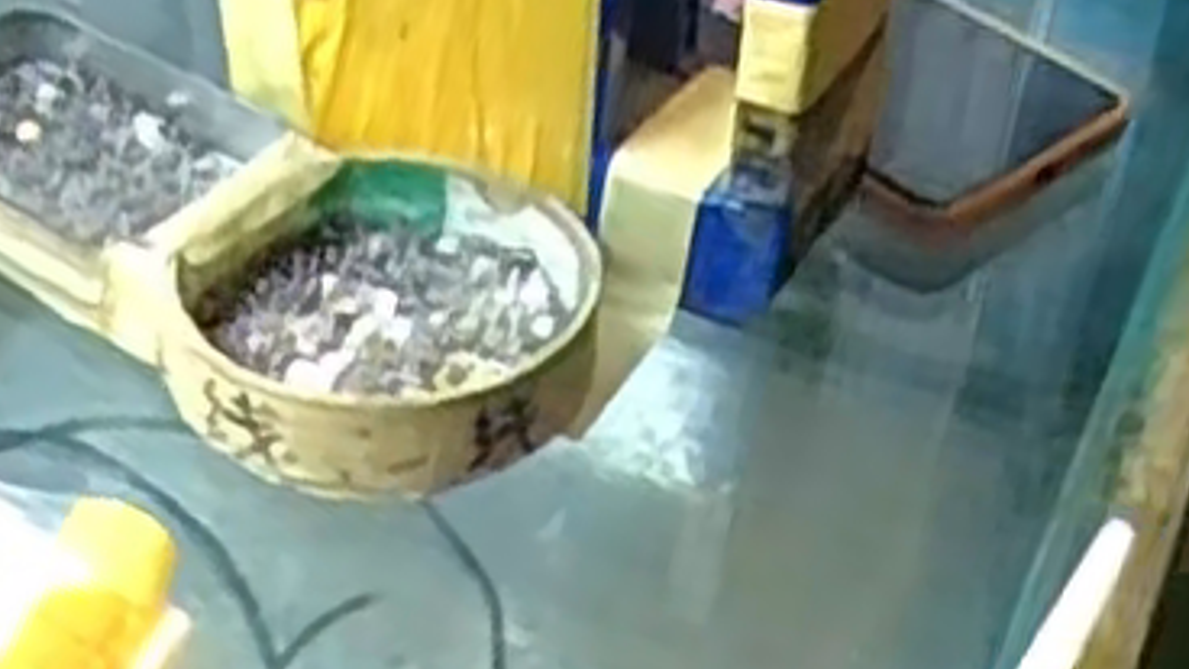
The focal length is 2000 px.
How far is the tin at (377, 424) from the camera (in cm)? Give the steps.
Edges: (157, 320), (597, 320)
Actual span ≈ 8.6 cm
Span in pixels = 597 - 157 = 440 px
Distance = focal length · actual span / span in pixels = 2000 · 8.6 / 440 = 39.1 cm
